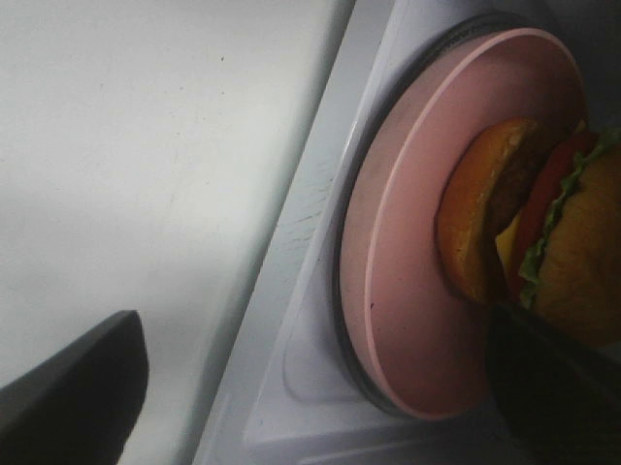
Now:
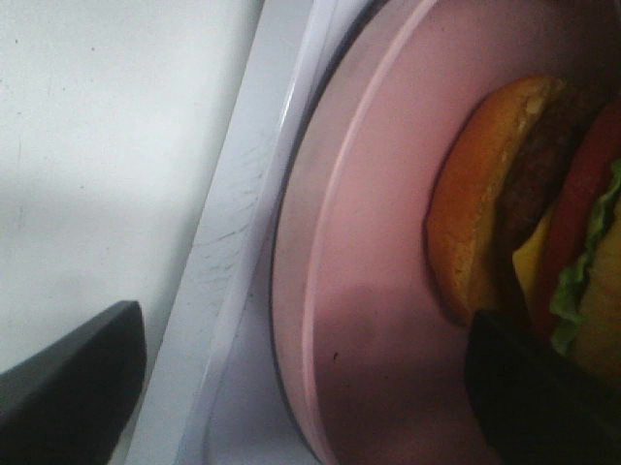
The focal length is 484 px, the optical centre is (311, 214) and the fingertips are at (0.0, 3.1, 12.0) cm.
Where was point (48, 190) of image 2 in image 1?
[188, 184]
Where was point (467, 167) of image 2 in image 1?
[467, 179]
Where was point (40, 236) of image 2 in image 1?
[180, 215]
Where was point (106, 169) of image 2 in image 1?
[222, 172]
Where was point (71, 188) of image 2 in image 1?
[201, 183]
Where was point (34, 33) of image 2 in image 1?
[191, 83]
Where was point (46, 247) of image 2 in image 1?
[182, 222]
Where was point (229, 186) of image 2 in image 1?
[306, 185]
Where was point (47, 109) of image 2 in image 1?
[193, 132]
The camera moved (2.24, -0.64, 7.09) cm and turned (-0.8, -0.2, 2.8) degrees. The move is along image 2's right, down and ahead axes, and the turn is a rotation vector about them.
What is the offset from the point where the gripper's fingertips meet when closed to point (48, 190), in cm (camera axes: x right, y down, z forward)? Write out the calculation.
Match in image 1: (188, 184)
Lens distortion: small
Without the rotation = (188, 184) rotated by (0.8, 0.2, -2.8) degrees = (188, 183)
Shift in x = 188 - 48 = 140 px
Pixels from centre = 188 - 311 = -123 px
Depth = (focal length × move right - pixels from centre × move ahead) / shift = (484 × 2.24 - (-123) × 7.09) / 140 = (1084.16 - (-872.07)) / 140 = 1956.23 / 140 = 14.0 cm
Right of the camera = (x - centre x) × depth / focal length = (48 - 311) × 14.0 / 484 = -7.6 cm
Down from the camera = (y - centre y) × depth / focal length = (190 - 214) × 14.0 / 484 = -0.7 cm
From the fingertips = (right, down, depth) - fingertips = (-7.6, -0.7, 14.0) - (0.0, 3.1, 12.0) = (-7.6, -3.8, 2.0) cm
Between the fingers? no
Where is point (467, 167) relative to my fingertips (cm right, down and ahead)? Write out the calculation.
Match in image 1: (467, 179)
Lens distortion: small
Without the rotation = (467, 179) rotated by (0.8, 0.2, -2.8) degrees = (467, 165)
Shift in y = 165 - 167 = -2 px, too small to triangulate
Depth by eye ≈ 18.8 cm
Right of the camera = (x - centre x) × depth / focal length = (467 - 311) × 18.8 / 484 = 6.1 cm
Down from the camera = (y - centre y) × depth / focal length = (167 - 214) × 18.8 / 484 = -1.8 cm
From the fingertips = (right, down, depth) - fingertips = (6.1, -1.8, 18.8) - (0.0, 3.1, 12.0) = (6.1, -4.9, 6.8) cm
Between the fingers? no
